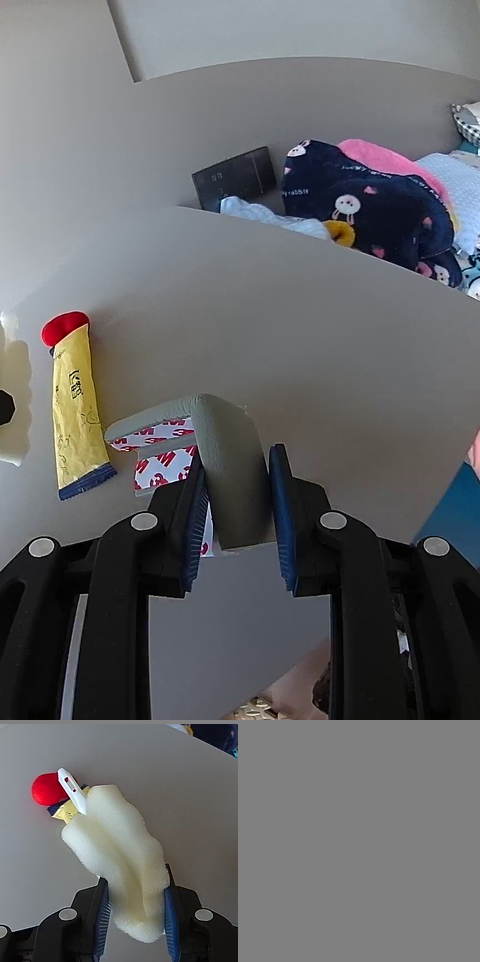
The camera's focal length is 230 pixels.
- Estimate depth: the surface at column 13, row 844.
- 20 cm
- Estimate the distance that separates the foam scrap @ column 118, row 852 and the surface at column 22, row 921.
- 11 cm
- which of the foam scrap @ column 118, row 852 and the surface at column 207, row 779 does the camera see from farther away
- the surface at column 207, row 779
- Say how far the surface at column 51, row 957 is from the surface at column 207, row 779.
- 29 cm
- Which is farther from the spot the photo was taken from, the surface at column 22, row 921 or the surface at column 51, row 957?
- the surface at column 22, row 921
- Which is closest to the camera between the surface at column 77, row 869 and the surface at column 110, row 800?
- the surface at column 110, row 800
